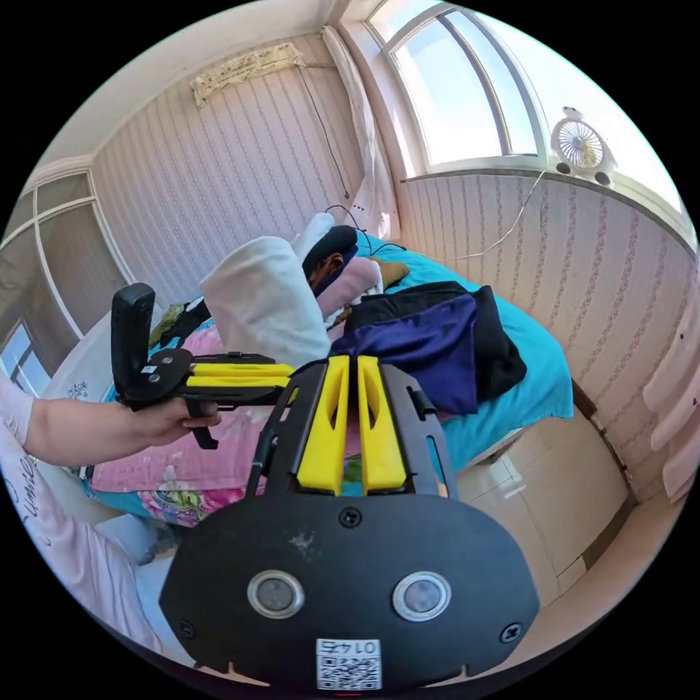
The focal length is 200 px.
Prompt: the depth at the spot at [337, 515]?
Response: About 0.045 m.

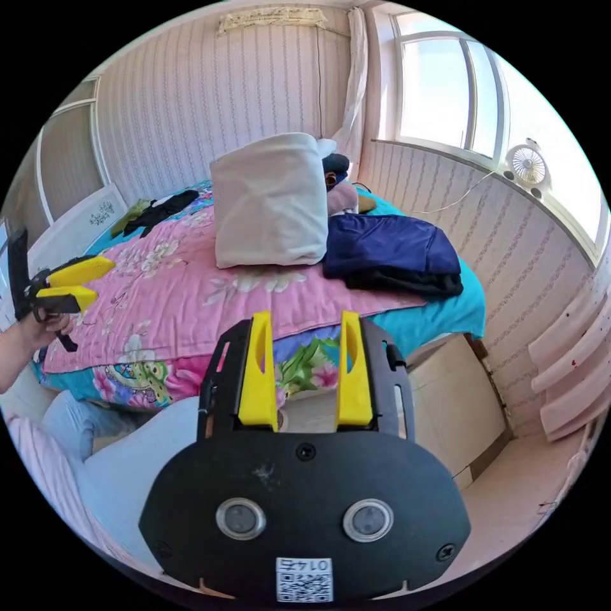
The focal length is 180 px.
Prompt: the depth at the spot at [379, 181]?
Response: About 1.458 m.

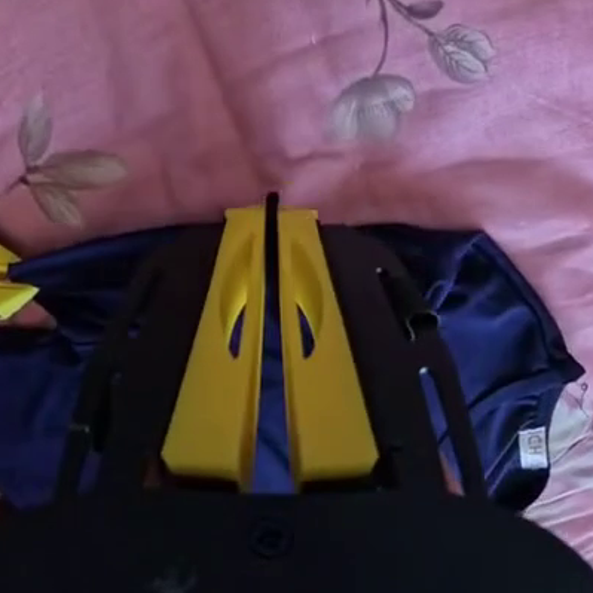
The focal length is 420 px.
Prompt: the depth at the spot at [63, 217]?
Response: About 0.215 m.

